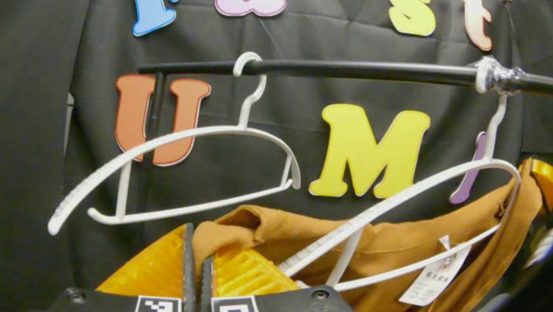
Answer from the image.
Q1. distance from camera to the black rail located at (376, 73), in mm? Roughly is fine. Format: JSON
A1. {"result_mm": 200}

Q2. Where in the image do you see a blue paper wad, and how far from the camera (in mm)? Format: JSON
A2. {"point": null, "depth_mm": null}

